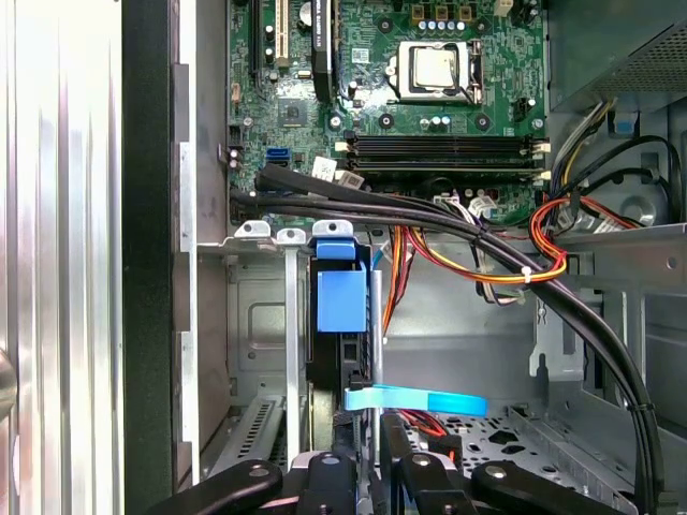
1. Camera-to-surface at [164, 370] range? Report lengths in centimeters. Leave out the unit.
16.2
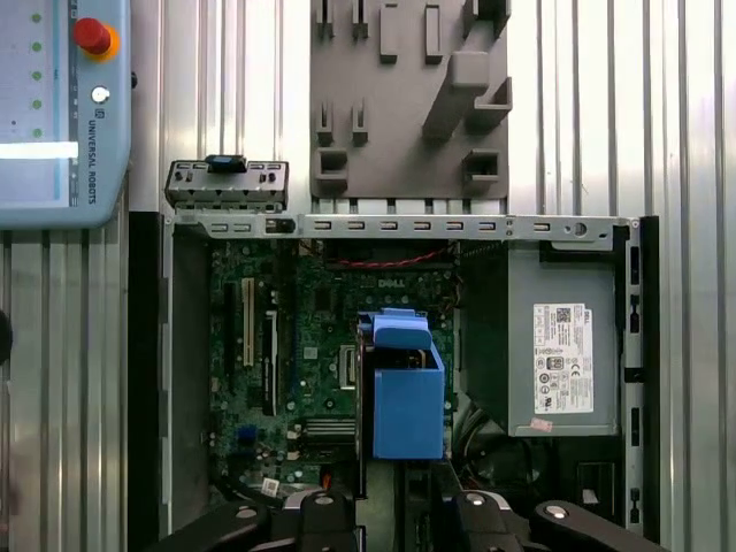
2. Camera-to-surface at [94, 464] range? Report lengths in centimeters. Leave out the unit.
46.5
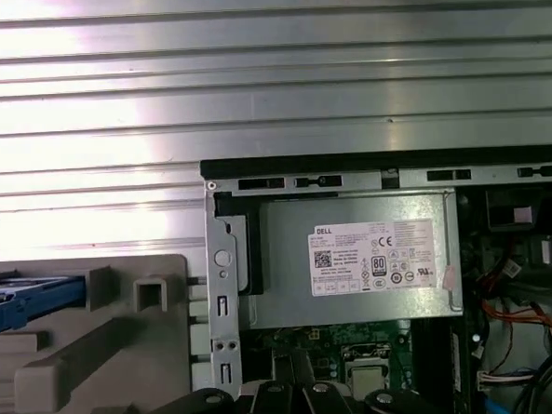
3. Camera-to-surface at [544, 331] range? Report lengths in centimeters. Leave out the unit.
34.5
